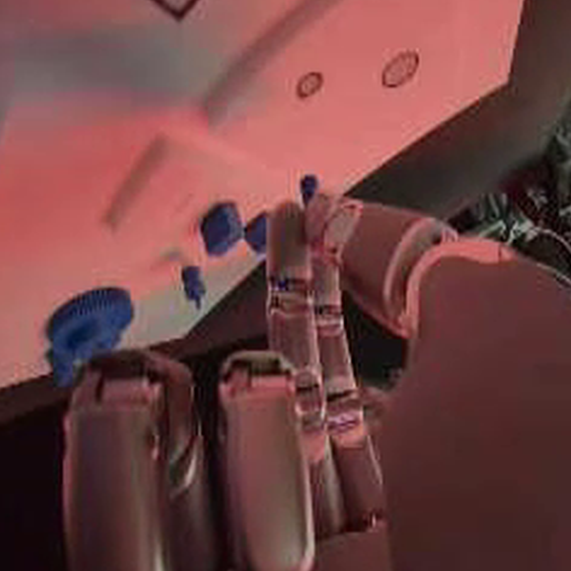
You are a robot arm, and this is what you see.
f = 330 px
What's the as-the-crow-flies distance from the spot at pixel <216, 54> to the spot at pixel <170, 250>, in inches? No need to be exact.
5in
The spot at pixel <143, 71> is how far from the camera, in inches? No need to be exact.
4in
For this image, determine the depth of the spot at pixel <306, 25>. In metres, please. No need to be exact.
0.11m
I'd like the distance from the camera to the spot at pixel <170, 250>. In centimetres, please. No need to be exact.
21cm
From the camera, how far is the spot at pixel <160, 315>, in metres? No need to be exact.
0.30m
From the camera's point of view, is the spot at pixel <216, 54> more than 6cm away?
yes
